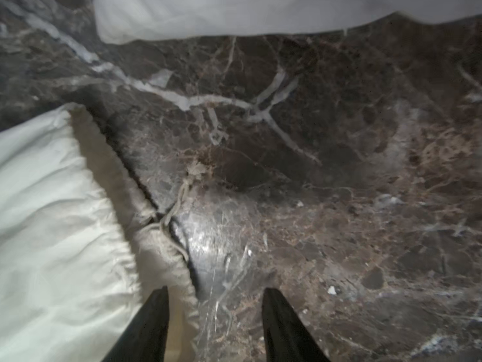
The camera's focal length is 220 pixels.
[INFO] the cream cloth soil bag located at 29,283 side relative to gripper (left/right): left
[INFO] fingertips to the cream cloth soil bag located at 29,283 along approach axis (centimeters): 1.8
